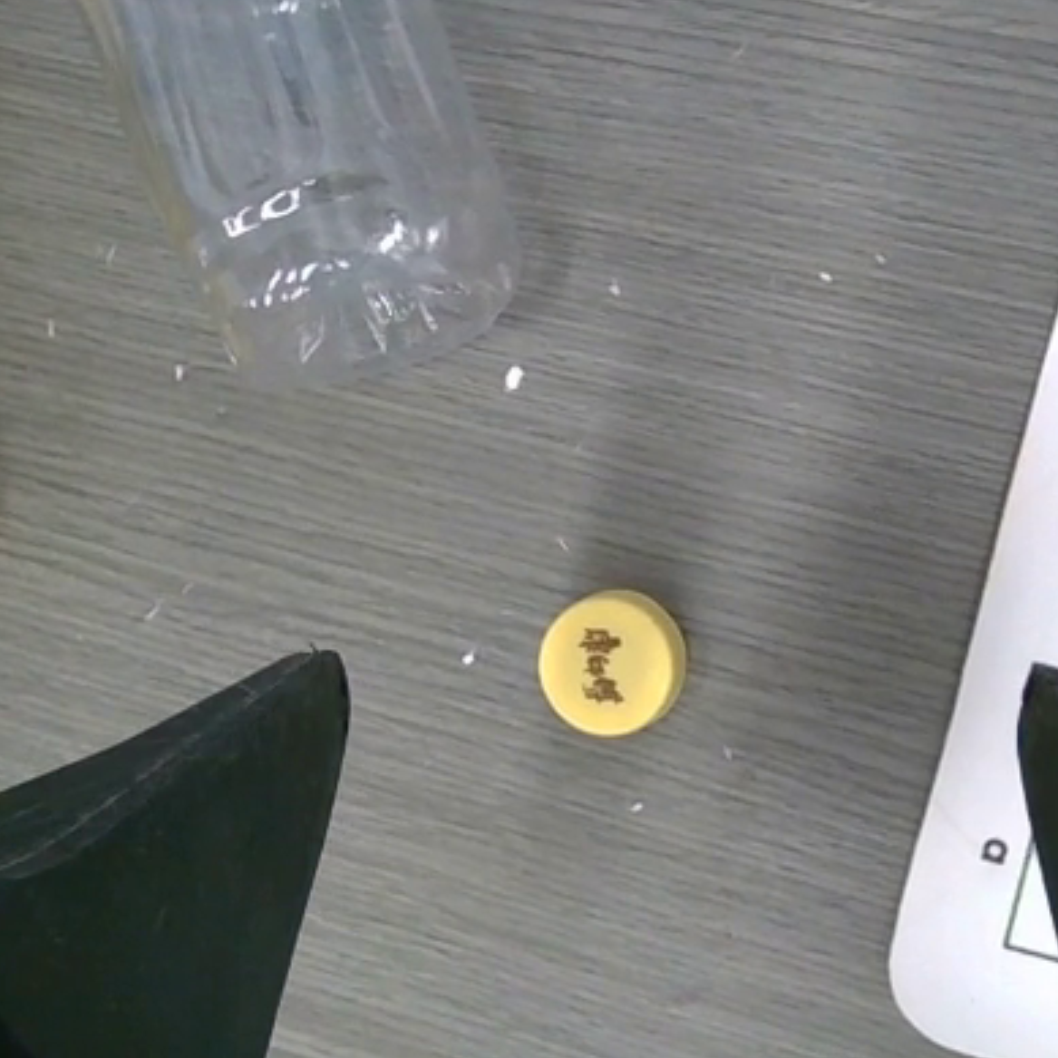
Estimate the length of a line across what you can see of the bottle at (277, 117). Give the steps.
Real span ≈ 5.9 cm
Endpoints: (145, 166), (449, 54)
Apparent span = √((449 - 145)² + (166 - 54)²) = 324 px
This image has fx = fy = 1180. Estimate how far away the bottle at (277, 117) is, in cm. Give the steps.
Distance from the camera = focal length · real span / apparent span = 1180 · 5.9 / 324 = 21.5 cm
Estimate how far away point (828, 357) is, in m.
0.246
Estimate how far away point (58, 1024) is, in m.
0.086
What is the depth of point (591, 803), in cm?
25.8
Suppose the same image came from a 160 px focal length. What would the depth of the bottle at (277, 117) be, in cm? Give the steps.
Distance from the camera = focal length · real span / apparent span = 160 · 5.9 / 324 = 2.9 cm
